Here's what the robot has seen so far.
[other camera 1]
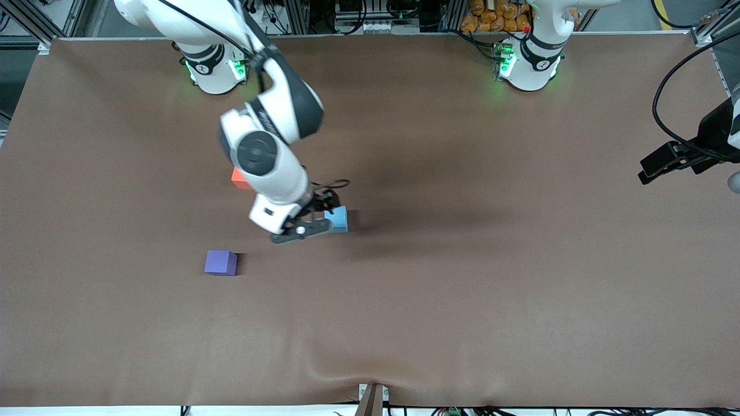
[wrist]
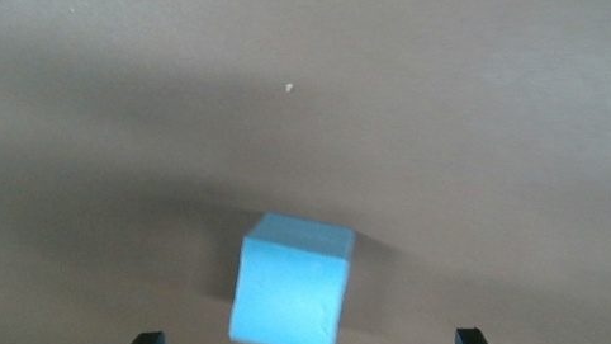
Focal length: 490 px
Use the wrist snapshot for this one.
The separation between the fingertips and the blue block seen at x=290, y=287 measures 0.109 metres.
